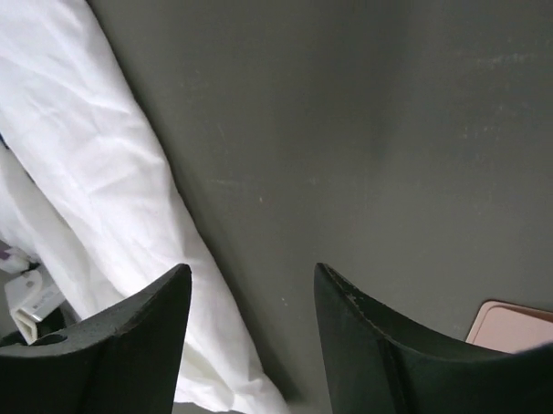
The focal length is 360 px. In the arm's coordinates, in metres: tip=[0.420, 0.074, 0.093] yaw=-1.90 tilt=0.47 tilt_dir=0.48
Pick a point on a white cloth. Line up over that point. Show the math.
White cloth: pixel (46, 79)
Where the gripper would land: (296, 195)
Offset right in the image ≈ -0.151 m
Offset up in the image ≈ 0.056 m
Image right, in the arm's axes = (cos(yaw), sin(yaw)) = (cos(-1.90), sin(-1.90)) = (-0.323, -0.946)
Image up, in the arm's axes = (-sin(yaw), cos(yaw)) = (0.946, -0.323)
Move = offset right × image right + offset up × image up = -0.151 × (-0.323, -0.946) + 0.056 × (0.946, -0.323) = (0.102, 0.125) m
New position = tip + move = (0.420, 0.074) + (0.102, 0.125) = (0.522, 0.199) m
Distance to move = √(0.102² + 0.125²) = 0.161 m
Lined up before moving (within 0.02 m)? 0.161 ≥ 0.02, so no
